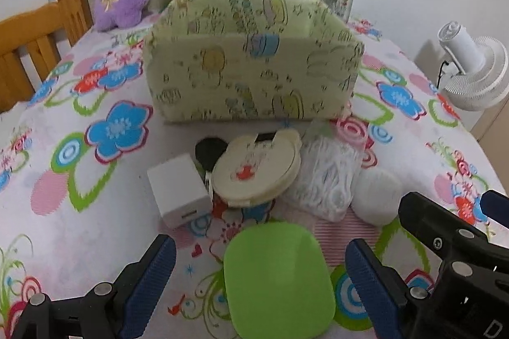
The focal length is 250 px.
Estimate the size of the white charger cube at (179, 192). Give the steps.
Real span ~ 5.1 cm
Endpoints: (166, 161), (191, 220)
Apparent span = sqrt((191 - 166)**2 + (220 - 161)**2) = 64 px
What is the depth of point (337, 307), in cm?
15.9
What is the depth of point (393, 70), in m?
0.37
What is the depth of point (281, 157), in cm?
19.2
